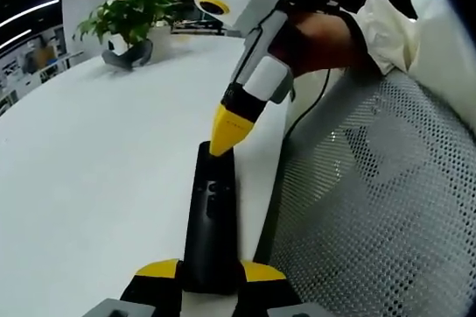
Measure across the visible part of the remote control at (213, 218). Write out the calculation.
True size ≈ 3.6 cm
Edges: (189, 217), (236, 219)
Apparent size = sqrt((236 - 189)^2 + (219 - 217)^2) = 47 px
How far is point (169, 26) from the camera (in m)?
0.50
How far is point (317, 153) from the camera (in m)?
0.16
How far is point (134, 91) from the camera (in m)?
0.34
